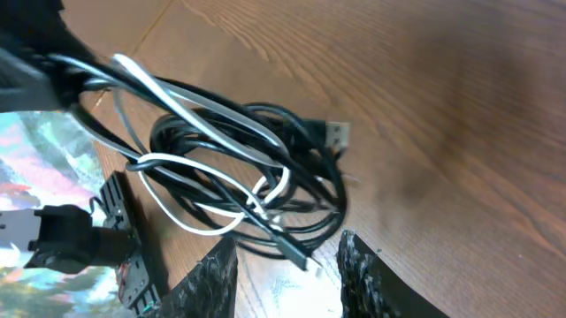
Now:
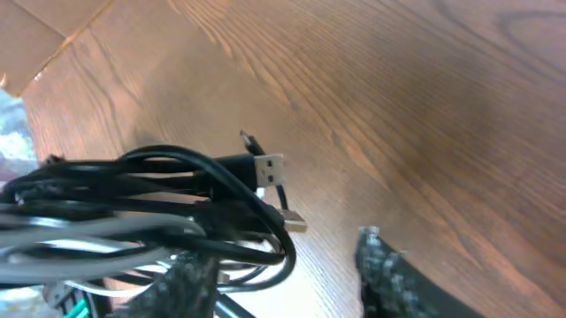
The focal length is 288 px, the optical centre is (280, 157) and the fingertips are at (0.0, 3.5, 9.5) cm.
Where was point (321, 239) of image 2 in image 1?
[374, 235]
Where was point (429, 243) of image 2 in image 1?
[499, 233]
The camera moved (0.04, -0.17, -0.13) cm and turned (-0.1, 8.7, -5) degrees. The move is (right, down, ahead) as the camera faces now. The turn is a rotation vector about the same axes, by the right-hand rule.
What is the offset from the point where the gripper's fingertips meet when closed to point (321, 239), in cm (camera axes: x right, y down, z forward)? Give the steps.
Match in image 1: (374, 235)
Lens distortion: small
Corrected for the turn = (374, 235) rotated by (0.1, -8.7, 5) degrees = (321, 238)
Shift in y = 238 - 239 = -1 px, too small to triangulate
Depth ~ 32.7 cm
Right of the camera = (x - centre x) * depth / focal length = (321 - 280) * 32.7 / 288 = 4.7 cm
Down from the camera = (y - centre y) * depth / focal length = (239 - 157) * 32.7 / 288 = 9.3 cm
Offset = (right, down, depth) - fingertips = (4.7, 9.3, 32.7) - (0.0, 3.5, 9.5) = (4.7, 5.8, 23.2) cm
Is that point where the fingertips would close? no
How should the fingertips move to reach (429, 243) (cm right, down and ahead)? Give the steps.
Match in image 1: (499, 233)
Lens distortion: small
Corrected for the turn = (499, 233) rotated by (0.1, -8.7, 5) degrees = (430, 241)
Shift in y = 241 - 243 = -2 px, too small to triangulate
Depth ~ 28.5 cm
Right of the camera ~ 14.9 cm
Down from the camera ~ 8.6 cm
Offset = (right, down, depth) - fingertips = (14.9, 8.6, 28.5) - (0.0, 3.5, 9.5) = (14.9, 5.1, 19.0) cm
Is that point where the fingertips would close? no
